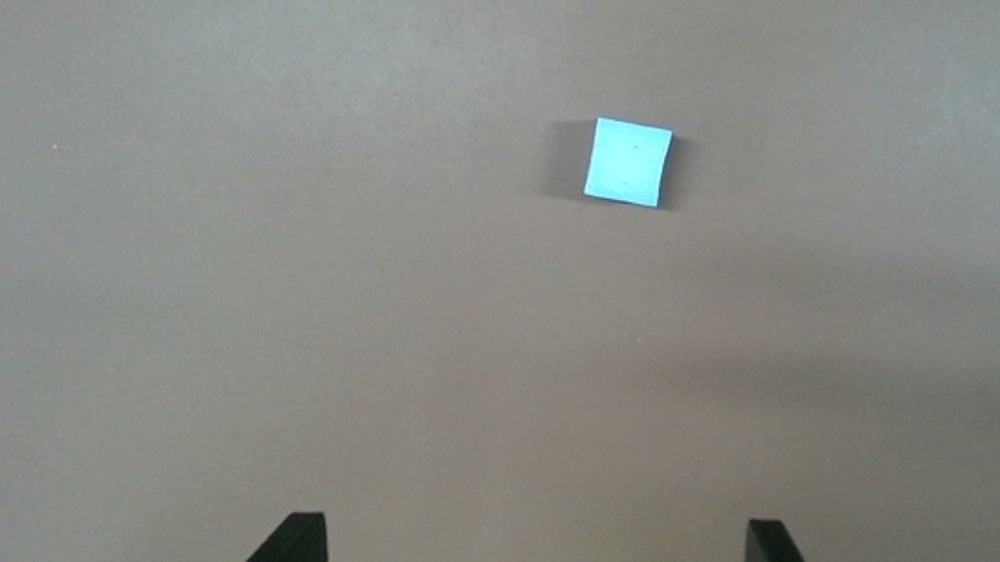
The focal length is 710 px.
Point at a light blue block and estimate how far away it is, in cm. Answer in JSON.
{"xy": [632, 153], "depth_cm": 56.6}
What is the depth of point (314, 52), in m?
0.61
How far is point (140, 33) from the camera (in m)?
0.61
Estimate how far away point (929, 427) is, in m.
0.67
